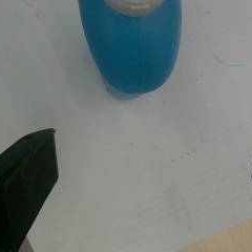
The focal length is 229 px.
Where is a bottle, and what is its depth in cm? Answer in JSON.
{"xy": [134, 47], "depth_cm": 11.2}
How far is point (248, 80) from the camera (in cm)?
28.8
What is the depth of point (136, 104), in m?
0.278
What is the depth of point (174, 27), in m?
0.115
